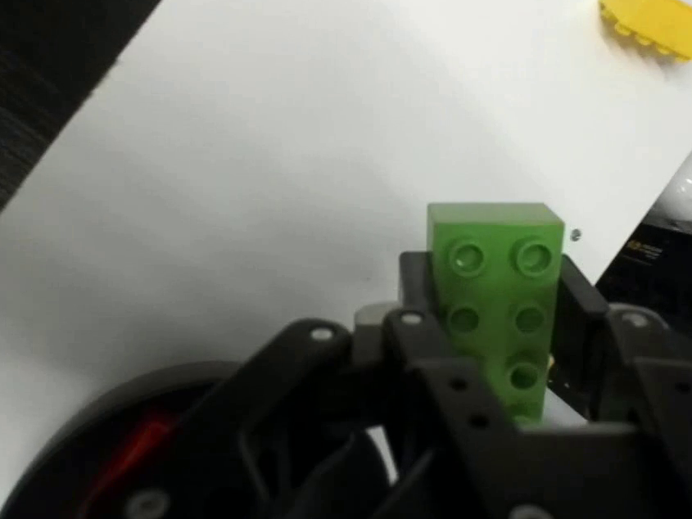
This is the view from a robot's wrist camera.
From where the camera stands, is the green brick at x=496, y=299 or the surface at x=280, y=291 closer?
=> the green brick at x=496, y=299
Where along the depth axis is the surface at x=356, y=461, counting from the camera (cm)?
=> approximately 28.7 cm
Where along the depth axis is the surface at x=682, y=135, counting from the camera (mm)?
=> approximately 380 mm
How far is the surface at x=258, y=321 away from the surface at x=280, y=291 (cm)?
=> approximately 1.9 cm
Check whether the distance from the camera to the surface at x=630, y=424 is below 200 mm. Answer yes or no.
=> yes
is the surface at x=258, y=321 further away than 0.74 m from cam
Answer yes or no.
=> no
